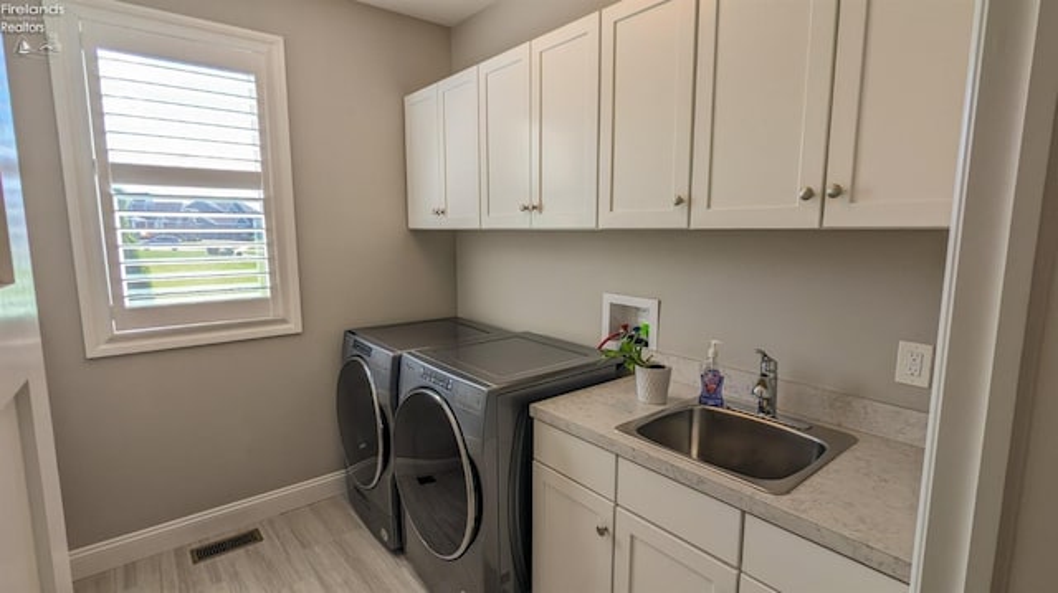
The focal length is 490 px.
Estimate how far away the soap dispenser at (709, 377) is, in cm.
160.1
